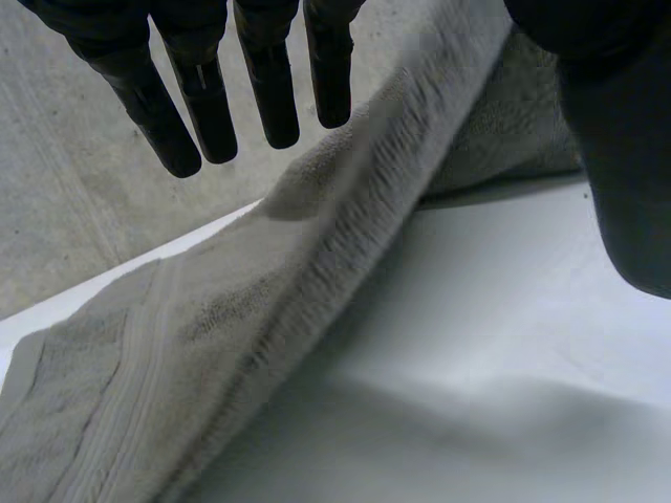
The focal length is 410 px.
> Does the point at (35, 109) lie beyond 0.88 m of the camera?
a) Yes b) No
b)
> Say the depth of the point at (79, 170).
a) 0.52 m b) 0.24 m
a)
> Along the viewing direction, how far away is the point at (237, 111)?
a) 0.66 m b) 0.35 m
a)
> Along the viewing direction, how far away is the point at (87, 244)?
a) 1.06 m b) 0.53 m
b)
> How far into the scene is the point at (104, 238), counting from the camera?
a) 1.61 m b) 0.55 m c) 0.94 m d) 2.76 m
b)
